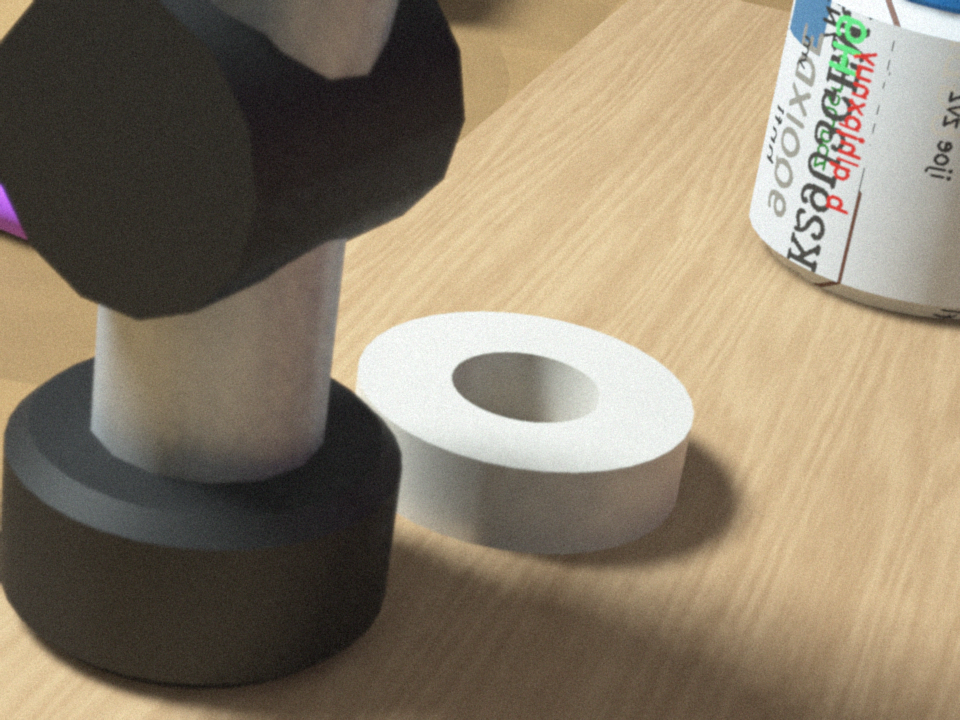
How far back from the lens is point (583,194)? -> Around 583 mm.
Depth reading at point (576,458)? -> Maybe 401 mm.
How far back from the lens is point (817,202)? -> About 532 mm.
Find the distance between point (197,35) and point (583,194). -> It's about 296 mm.
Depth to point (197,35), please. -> Around 296 mm.
